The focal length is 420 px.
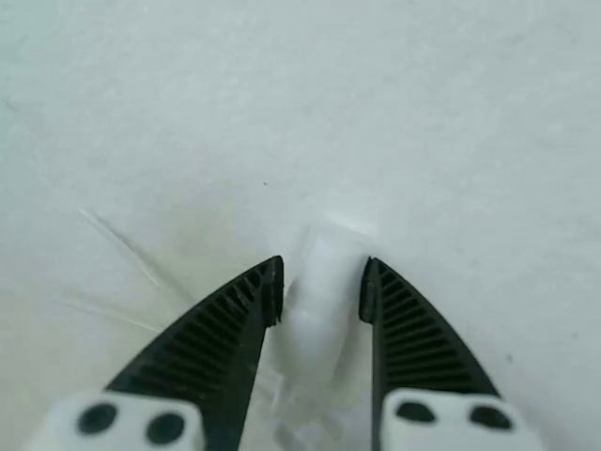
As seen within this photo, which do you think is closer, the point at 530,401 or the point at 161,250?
the point at 530,401

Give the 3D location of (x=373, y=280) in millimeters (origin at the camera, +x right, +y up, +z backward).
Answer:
(18, -16, -121)

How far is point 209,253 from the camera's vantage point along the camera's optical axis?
154 mm

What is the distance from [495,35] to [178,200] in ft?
0.380

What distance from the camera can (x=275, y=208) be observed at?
5.68 inches

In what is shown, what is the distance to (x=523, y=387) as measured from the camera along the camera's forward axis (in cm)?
12.8

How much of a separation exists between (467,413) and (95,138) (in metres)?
0.155

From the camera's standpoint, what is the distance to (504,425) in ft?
0.246

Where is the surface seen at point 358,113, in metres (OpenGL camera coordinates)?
(0.016, 0.036, -0.134)

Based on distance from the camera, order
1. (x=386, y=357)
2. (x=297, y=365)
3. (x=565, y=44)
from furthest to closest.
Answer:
1. (x=297, y=365)
2. (x=565, y=44)
3. (x=386, y=357)

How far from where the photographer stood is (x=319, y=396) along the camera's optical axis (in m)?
0.145

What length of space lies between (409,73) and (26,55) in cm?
14.8

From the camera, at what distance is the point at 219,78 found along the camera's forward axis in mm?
146

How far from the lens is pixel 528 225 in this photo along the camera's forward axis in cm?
12.4

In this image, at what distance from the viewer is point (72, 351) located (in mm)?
177

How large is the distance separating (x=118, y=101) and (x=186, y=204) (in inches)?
1.82

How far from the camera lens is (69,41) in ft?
0.526

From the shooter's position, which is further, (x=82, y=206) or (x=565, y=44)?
(x=82, y=206)

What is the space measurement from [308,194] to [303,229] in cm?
1.2

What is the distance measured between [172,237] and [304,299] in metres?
0.056

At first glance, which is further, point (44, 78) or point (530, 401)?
point (44, 78)

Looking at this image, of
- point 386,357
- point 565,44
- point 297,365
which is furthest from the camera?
point 297,365

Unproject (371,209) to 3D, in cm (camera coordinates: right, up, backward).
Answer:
(2.0, 0.5, -13.6)
